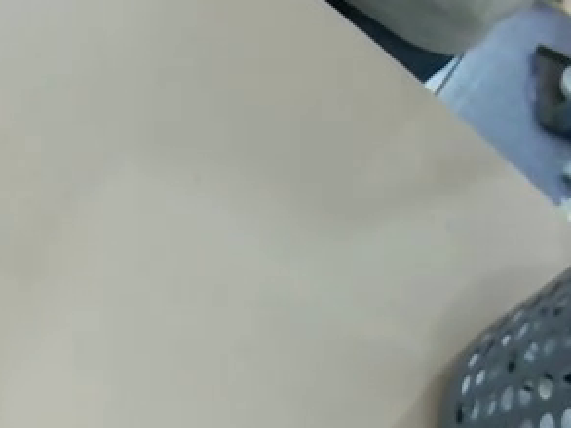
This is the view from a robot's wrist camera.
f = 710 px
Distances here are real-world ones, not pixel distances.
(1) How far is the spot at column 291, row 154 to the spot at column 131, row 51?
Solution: 0.140 m
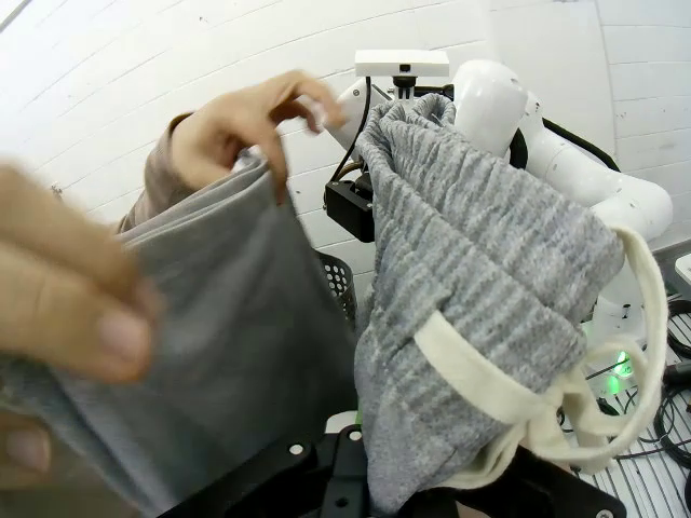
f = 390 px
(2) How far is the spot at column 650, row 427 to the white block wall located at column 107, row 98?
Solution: 2.424 m
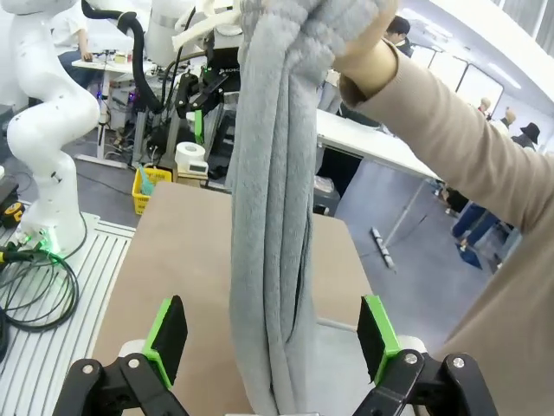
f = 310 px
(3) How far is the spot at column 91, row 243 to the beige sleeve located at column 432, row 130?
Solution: 0.845 m
